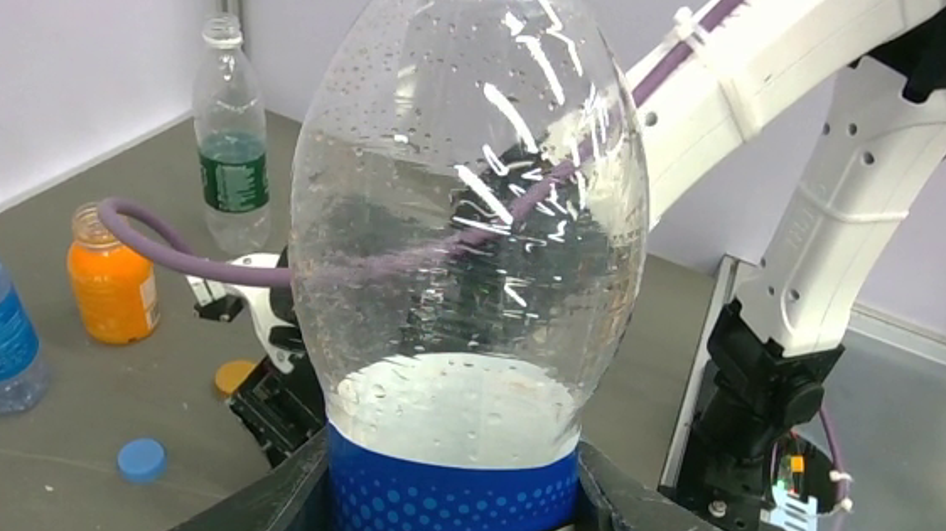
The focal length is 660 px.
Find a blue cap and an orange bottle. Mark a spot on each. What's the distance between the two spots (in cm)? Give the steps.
Blue cap: pixel (142, 459), depth ~ 48.6 cm
Orange bottle: pixel (112, 282), depth ~ 52.6 cm
Gap across the image ~ 14.2 cm
Depth gap = 52.6 - 48.6 = 4.0 cm
Distance = sqrt(gap across the image**2 + depth gap**2) = sqrt(14.2**2 + 4.0**2) = 14.8 cm
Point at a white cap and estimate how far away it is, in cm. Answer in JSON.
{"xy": [221, 31], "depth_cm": 54.5}
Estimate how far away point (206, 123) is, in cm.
58.4
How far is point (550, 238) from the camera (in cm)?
8.9
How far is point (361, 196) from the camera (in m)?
0.090
